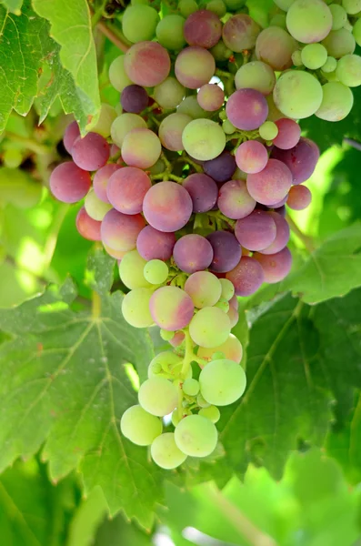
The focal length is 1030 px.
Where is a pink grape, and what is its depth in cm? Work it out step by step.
Pixel: (167, 207)
Edges: (158, 182), (176, 230)
Apparent size = √((176 − 158)² + (230 − 182)²) = 51 px
Real size ≈ 1.7 cm
Distance = focal length × real size ÷ apparent size = 1030 × 1.7 ÷ 51 = 34.3 cm
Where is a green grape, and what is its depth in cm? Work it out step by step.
Pixel: (297, 94)
Edges: (281, 75), (314, 113)
Apparent size = √((314 − 281)² + (113 − 75)²) = 50 px
Real size ≈ 1.7 cm
Distance = focal length × real size ÷ apparent size = 1030 × 1.7 ÷ 50 = 35.0 cm
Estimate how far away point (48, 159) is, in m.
0.486
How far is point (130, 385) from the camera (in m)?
0.473
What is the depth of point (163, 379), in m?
0.336
